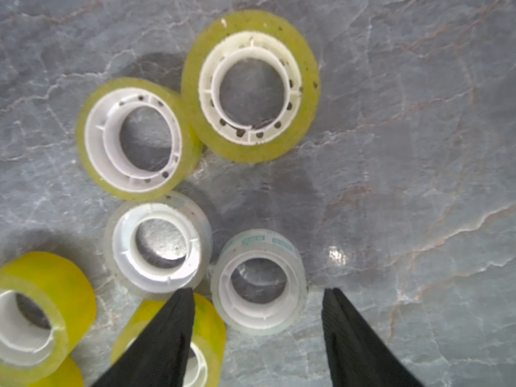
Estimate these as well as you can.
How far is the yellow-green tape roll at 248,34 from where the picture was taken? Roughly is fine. 8 centimeters
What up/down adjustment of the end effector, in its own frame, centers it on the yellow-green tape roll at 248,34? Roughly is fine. 9 centimeters up
